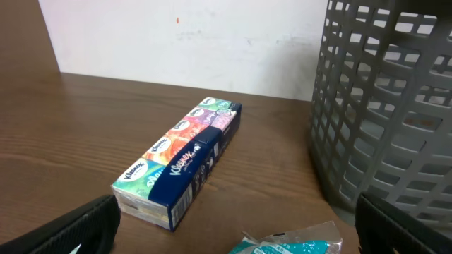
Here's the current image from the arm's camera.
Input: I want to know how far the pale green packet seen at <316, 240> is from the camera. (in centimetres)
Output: Roughly 18.1 centimetres
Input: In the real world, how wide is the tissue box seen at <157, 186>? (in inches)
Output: Roughly 3.4 inches
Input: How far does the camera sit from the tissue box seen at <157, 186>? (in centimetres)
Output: Roughly 25.2 centimetres
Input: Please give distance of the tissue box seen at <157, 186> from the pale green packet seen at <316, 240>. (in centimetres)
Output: Roughly 16.5 centimetres
